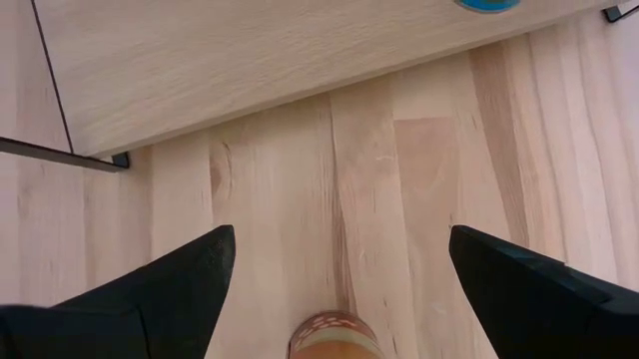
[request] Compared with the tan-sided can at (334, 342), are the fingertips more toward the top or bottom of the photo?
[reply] top
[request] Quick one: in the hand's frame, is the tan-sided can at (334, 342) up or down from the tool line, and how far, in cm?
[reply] 9.9 cm down
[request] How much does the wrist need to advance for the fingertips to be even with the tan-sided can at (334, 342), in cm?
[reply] about 4.8 cm
